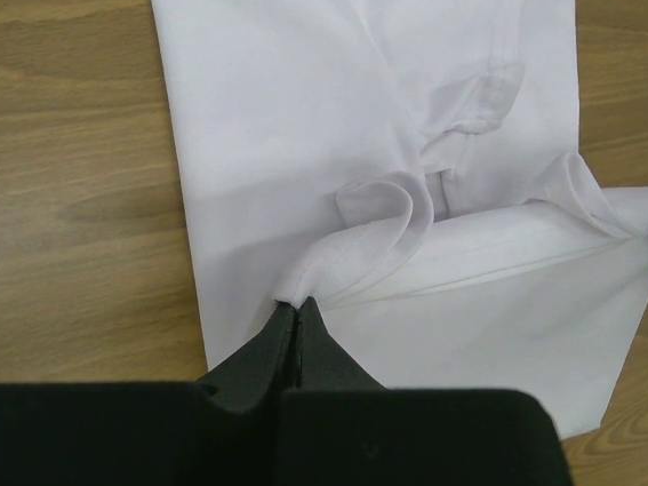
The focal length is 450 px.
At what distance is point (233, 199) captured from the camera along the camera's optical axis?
0.209 m

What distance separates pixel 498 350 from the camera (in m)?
0.235

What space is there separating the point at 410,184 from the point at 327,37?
0.276 feet

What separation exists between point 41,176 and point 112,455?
0.192 meters

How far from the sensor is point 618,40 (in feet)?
0.926

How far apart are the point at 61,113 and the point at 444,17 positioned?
191 millimetres

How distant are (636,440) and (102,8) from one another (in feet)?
1.344

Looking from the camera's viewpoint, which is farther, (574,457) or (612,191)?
(574,457)

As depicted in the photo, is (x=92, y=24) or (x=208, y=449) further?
(x=92, y=24)

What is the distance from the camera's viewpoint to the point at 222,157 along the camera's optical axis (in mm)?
208

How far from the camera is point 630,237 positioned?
0.668 feet

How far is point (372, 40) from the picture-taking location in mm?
221

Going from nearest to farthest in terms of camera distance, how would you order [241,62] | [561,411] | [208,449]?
1. [208,449]
2. [241,62]
3. [561,411]

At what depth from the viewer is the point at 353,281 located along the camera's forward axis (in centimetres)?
16.1

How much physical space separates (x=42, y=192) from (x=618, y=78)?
0.331 metres

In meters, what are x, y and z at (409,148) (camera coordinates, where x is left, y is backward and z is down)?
(-0.042, -0.221, -0.047)

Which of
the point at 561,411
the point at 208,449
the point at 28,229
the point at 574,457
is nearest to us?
the point at 208,449

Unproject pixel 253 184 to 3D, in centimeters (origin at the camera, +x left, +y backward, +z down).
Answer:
(3.3, -21.1, -2.7)

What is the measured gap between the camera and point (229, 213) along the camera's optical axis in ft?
0.684

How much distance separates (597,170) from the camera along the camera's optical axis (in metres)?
0.283

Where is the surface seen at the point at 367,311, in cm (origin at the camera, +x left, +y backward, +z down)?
(-1.9, -20.0, 3.1)

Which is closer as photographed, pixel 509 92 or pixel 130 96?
pixel 130 96

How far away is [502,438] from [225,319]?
0.190m
